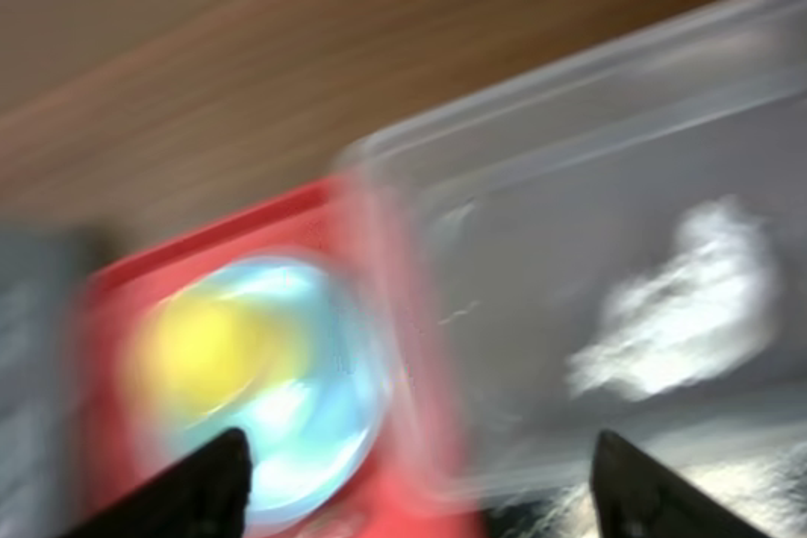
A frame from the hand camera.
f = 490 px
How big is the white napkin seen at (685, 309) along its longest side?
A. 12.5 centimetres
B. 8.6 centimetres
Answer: A.
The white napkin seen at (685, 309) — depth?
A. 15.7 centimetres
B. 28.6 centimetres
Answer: B.
